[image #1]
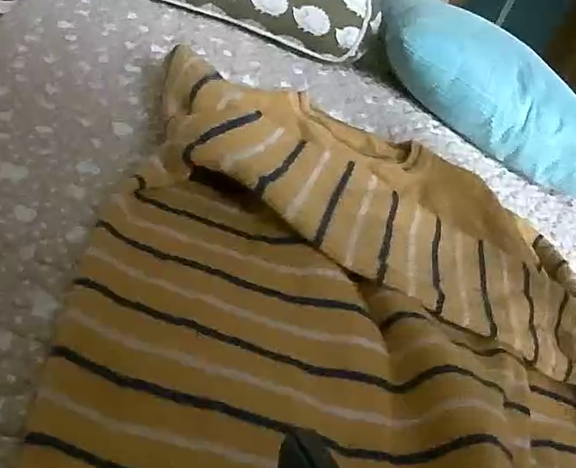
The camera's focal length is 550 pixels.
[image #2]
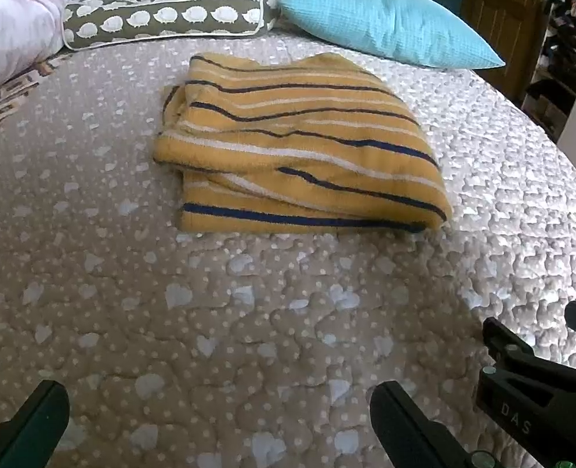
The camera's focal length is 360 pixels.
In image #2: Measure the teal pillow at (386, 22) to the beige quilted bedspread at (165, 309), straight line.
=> 614mm
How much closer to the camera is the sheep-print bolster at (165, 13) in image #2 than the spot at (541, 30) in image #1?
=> 2645mm
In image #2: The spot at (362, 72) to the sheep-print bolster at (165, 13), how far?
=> 428mm
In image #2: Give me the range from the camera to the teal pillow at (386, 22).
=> 548mm
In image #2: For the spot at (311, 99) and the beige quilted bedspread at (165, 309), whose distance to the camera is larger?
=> the spot at (311, 99)
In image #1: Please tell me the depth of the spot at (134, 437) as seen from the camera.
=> 189mm
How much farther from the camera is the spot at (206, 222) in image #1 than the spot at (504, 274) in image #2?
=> 55mm
